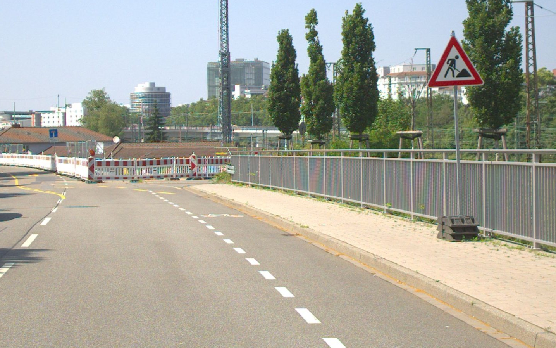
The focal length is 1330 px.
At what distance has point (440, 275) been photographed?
1478 cm

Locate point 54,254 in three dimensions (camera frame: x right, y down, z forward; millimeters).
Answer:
(-3185, 1140, 18839)

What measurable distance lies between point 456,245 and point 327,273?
316cm

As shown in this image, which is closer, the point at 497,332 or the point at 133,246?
the point at 497,332

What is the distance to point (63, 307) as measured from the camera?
41.5 feet

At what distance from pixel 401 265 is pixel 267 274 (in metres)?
1.63

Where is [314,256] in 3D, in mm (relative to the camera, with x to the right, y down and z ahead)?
(509, 1165, 18893)

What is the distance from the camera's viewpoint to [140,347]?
33.3ft

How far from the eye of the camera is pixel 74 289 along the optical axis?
14.3m

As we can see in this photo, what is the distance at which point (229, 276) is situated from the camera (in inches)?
624

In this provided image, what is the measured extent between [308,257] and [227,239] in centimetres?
351

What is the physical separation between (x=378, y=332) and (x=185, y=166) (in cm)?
5250

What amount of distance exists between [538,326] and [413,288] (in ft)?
13.0

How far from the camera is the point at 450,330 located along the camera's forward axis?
37.1 feet

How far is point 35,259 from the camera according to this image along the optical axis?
711 inches

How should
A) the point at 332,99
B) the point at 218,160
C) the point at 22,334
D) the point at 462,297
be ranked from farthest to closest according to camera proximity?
the point at 218,160, the point at 332,99, the point at 462,297, the point at 22,334

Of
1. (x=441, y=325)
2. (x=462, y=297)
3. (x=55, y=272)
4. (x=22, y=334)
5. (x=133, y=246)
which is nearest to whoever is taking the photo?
(x=22, y=334)

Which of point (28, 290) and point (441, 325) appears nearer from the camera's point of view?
point (441, 325)

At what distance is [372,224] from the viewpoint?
23799 mm

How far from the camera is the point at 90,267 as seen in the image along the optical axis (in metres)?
16.9

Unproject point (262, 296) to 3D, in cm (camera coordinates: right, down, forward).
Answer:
(-16, 125, 1372)

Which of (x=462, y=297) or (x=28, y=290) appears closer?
(x=462, y=297)

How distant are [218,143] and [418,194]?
131ft
